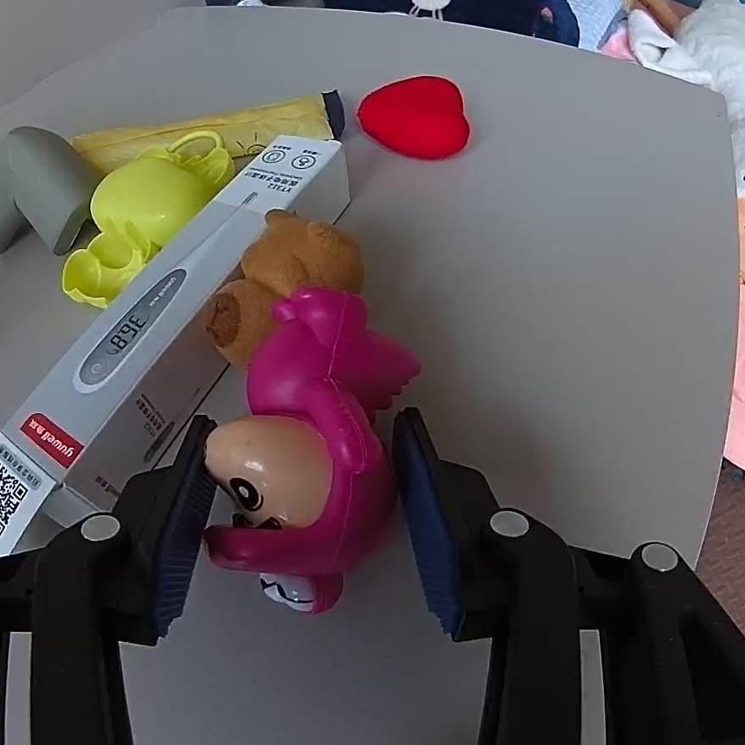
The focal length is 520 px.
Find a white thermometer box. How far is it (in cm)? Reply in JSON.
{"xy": [138, 372], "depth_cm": 12.3}
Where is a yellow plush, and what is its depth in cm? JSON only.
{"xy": [293, 254], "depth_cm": 13.1}
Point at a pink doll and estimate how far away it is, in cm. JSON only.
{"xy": [307, 475], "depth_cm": 9.0}
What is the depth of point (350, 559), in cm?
9.1
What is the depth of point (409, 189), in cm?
19.6
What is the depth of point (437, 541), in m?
0.076
